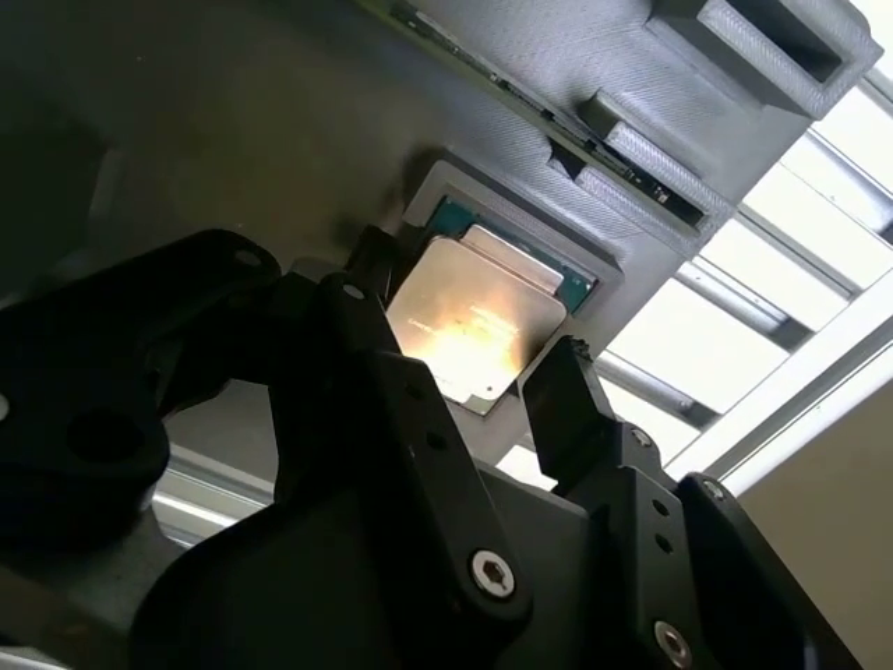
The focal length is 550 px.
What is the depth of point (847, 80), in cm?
10.7
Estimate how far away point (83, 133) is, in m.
0.133
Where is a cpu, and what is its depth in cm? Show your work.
Pixel: (475, 328)
Edges: (404, 282), (527, 365)
Size in pixels = √((527 − 404)² + (365 − 282)²) = 148 px
True size ≈ 4.1 cm
Depth = focal length × true size ÷ size in pixels = 550 × 4.1 ÷ 148 = 15.2 cm
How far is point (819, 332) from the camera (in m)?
0.175
